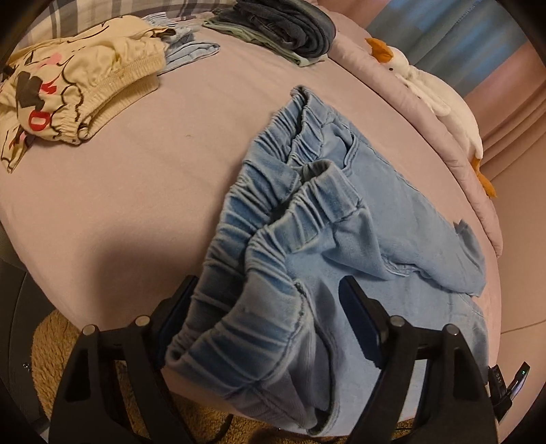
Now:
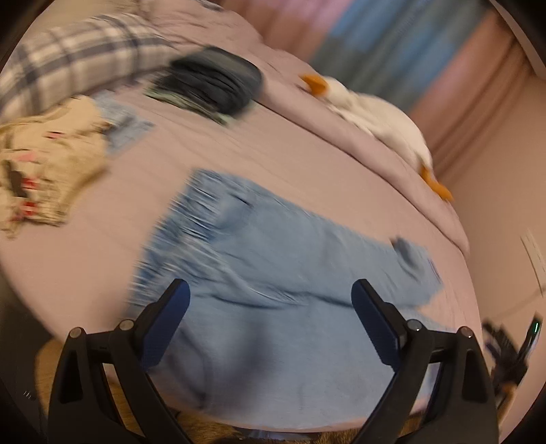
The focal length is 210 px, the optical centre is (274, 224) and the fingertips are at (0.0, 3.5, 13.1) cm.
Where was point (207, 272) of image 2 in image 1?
[346, 212]
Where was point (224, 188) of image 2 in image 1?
[328, 117]
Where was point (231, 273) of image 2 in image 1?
[369, 219]
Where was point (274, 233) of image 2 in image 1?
[375, 186]
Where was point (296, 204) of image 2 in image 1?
[387, 160]
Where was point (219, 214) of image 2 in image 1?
[323, 147]
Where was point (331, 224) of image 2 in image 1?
[415, 191]
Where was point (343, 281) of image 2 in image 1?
[435, 257]
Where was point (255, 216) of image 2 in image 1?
[355, 162]
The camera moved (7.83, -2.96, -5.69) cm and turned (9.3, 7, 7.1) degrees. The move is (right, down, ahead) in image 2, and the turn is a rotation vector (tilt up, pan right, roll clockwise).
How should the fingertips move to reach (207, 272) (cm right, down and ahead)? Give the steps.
Match in image 1: (346, 212)
Lens distortion: small
Without the rotation = (346, 212) rotated by (-9.3, -7, -7.1) degrees = (319, 239)
Parallax in x = 319 - 207 = 112 px
Pixels from centre = 319 - 274 = 45 px
Depth = (focal length · move right - pixels from centre · move ahead) / parallax = (210 · 7.83 - 45 · (-5.69)) / 112 = (1644.3 - (-256.05)) / 112 = 1900.35 / 112 = 17.0 cm
Right of the camera ≈ -5.7 cm
Down from the camera ≈ 4.1 cm
From the fingertips = (right, down, depth) - fingertips = (-5.7, 4.1, 17.0) - (0.0, 3.5, 13.1) = (-5.7, 0.6, 3.9) cm
Between the fingers? no
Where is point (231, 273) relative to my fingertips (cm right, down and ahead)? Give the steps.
Match in image 1: (369, 219)
Lens distortion: small
Without the rotation = (369, 219) rotated by (-9.3, -7, -7.1) degrees = (341, 243)
Parallax in x = 341 - 231 = 110 px
Pixels from centre = 341 - 274 = 67 px
Depth = (focal length · move right - pixels from centre · move ahead) / parallax = (210 · 7.83 - 67 · (-5.69)) / 110 = (1644.3 - (-381.23)) / 110 = 2025.53 / 110 = 18.4 cm
Right of the camera = (x - centre x) · depth / focal length = (231 - 274) · 18.4 / 210 = -3.8 cm
Down from the camera = (y - centre y) · depth / focal length = (273 - 224) · 18.4 / 210 = 4.3 cm
From the fingertips = (right, down, depth) - fingertips = (-3.8, 4.3, 18.4) - (0.0, 3.5, 13.1) = (-3.8, 0.8, 5.3) cm
Between the fingers? no
